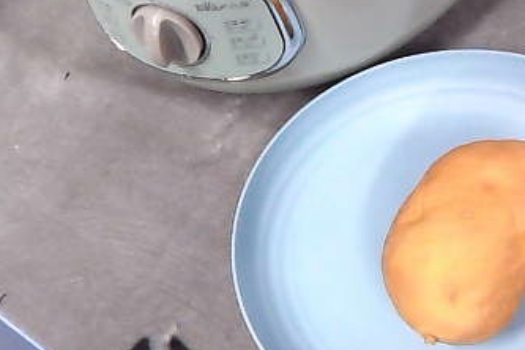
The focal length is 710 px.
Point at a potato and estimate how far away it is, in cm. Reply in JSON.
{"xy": [467, 243], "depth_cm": 28.6}
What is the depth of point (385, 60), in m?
0.399
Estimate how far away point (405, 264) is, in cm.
30.1
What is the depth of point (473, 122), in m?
0.363
